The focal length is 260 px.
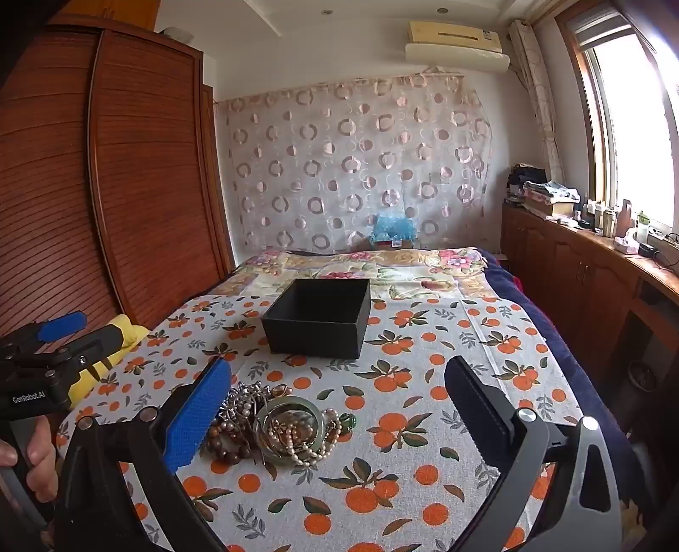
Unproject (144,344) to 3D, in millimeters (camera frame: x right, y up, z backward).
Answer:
(-363, -108, -385)

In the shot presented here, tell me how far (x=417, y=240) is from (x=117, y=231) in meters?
2.07

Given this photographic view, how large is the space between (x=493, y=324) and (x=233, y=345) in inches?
15.96

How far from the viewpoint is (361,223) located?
7.104ft

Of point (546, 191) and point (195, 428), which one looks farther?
point (546, 191)

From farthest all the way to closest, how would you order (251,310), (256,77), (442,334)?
(256,77) > (251,310) > (442,334)

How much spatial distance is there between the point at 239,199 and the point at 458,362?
8.103 ft

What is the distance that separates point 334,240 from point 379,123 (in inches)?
42.36

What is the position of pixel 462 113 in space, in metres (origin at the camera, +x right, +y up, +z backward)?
(1.009, 1.400, -1.600)

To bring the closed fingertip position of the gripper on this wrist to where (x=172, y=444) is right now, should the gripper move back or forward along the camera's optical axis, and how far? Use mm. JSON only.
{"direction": "back", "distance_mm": 73}

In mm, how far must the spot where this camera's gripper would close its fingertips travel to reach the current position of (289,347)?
228

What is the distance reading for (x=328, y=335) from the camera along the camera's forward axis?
317mm

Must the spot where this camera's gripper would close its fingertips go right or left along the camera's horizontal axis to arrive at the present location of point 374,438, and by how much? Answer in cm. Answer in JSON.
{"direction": "right", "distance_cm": 3.3}

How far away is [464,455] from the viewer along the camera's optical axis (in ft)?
0.59

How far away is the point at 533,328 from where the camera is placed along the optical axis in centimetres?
32.2

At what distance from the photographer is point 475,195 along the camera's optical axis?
1858mm

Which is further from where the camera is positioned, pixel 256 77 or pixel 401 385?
pixel 256 77

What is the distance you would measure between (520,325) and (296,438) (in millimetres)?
359

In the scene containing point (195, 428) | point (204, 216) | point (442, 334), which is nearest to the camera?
point (195, 428)

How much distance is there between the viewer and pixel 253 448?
0.21 meters

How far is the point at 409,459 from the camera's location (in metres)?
0.19

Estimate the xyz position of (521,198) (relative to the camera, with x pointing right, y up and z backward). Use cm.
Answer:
(143.4, 68.6, -159.0)

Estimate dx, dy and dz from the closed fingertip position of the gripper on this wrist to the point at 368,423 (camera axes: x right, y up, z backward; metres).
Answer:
(0.029, -0.101, -0.106)

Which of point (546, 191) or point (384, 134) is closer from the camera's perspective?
point (546, 191)

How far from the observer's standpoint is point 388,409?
24.9cm

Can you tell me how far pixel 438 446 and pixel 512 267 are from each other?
2095 mm

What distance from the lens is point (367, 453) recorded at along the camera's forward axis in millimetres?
204
